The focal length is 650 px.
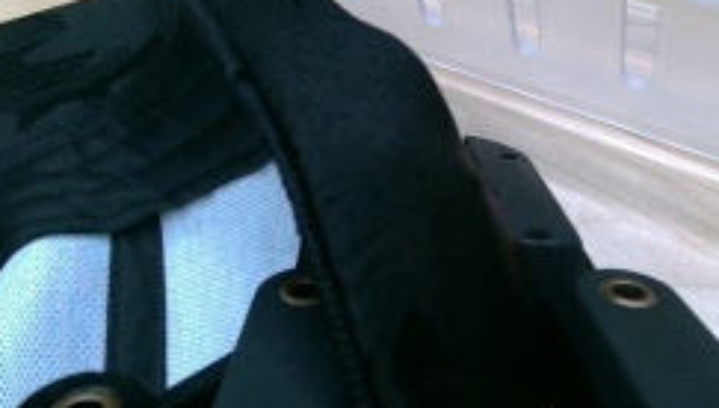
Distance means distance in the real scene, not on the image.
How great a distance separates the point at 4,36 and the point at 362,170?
0.16 metres

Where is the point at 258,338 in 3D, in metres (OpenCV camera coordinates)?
(-0.011, 0.015, 0.072)

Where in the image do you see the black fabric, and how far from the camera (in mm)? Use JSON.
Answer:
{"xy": [374, 181], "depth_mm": 75}

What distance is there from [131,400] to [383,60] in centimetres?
5.2

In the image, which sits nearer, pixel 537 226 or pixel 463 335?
pixel 463 335

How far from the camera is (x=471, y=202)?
80 millimetres

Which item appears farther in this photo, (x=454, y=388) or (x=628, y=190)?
(x=628, y=190)

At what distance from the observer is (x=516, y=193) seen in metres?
0.10

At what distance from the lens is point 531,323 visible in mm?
78

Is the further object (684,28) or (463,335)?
(684,28)

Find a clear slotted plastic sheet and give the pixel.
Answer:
(667,4)

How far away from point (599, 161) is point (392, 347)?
0.18 m

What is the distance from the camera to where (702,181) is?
20.9 centimetres

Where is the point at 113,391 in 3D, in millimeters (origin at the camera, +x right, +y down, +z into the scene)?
(-24, 18, 65)

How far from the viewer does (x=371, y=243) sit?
0.233ft

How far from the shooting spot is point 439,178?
79 mm

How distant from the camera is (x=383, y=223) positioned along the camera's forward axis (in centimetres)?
7.3

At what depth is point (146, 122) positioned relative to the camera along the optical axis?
0.569 feet
